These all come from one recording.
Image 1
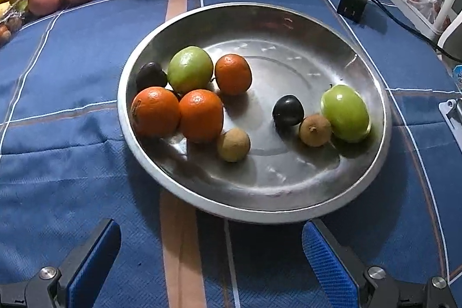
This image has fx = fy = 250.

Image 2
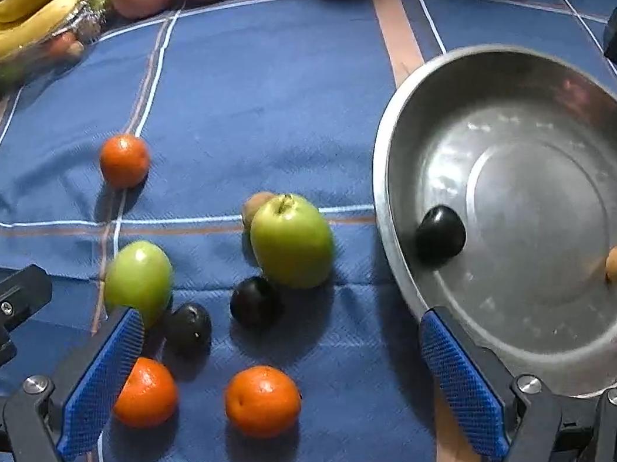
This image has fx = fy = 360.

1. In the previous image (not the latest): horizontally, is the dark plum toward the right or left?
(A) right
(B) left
B
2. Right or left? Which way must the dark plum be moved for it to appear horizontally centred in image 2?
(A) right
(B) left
B
